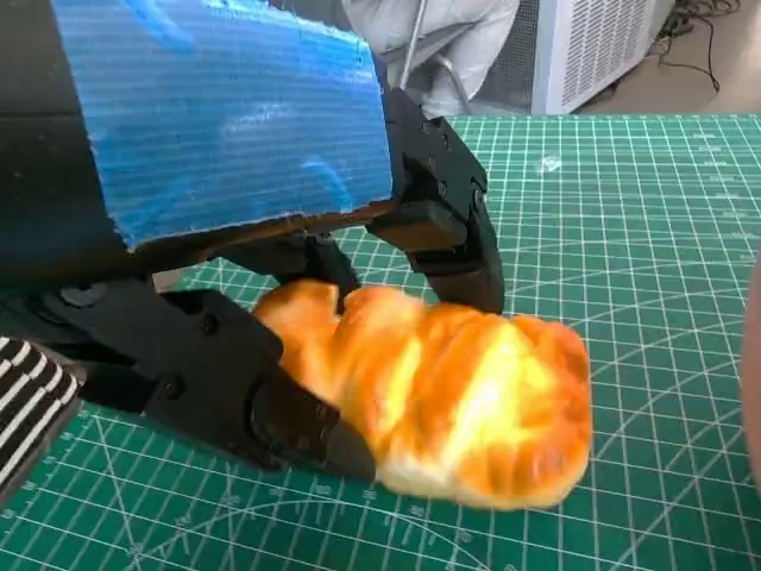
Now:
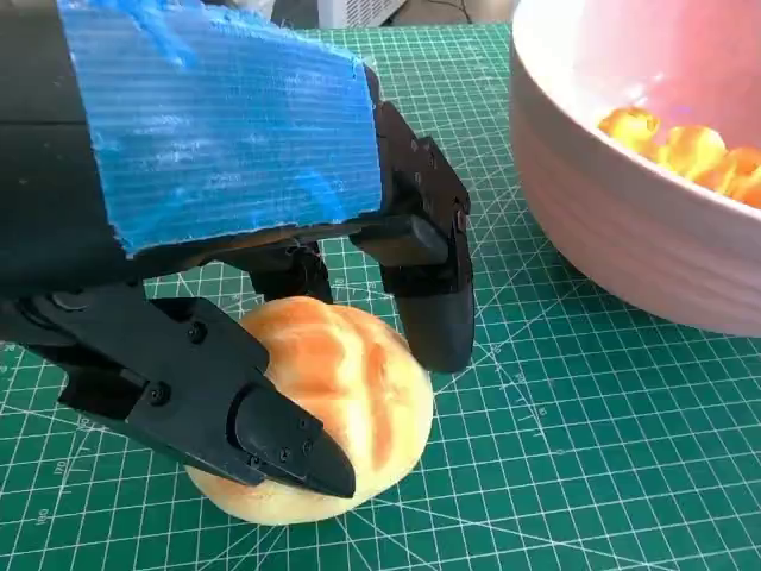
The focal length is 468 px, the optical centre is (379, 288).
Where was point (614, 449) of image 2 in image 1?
out of view
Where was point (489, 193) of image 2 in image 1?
[703, 403]
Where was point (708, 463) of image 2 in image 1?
out of view
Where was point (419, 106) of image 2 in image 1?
[609, 231]
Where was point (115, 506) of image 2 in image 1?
out of view
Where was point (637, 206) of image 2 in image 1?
out of view
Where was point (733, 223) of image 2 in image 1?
out of view
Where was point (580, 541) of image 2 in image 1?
out of view
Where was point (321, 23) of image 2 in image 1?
[535, 89]
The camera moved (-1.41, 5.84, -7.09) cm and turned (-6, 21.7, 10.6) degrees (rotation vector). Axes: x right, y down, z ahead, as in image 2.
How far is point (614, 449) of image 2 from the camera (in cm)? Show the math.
Match in image 1: out of view, so can't triangulate
Depth by eye ≈ 17.2 cm
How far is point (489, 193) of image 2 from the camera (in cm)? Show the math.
Match in image 1: (703, 403)
Lens distortion: small
Corrected for the turn = (703, 403) rotated by (6, -21.7, -10.6) degrees = (493, 302)
Parallax in y = 302 - 193 = 109 px
Pixels from centre = 302 - 288 = 14 px
Depth = (focal length * move down - pixels from centre * move ahead) / parallax = (468 * 5.84 - 14 * (-7.09)) / 109 = (2733.12 - (-99.26)) / 109 = 2832.38 / 109 = 26.0 cm
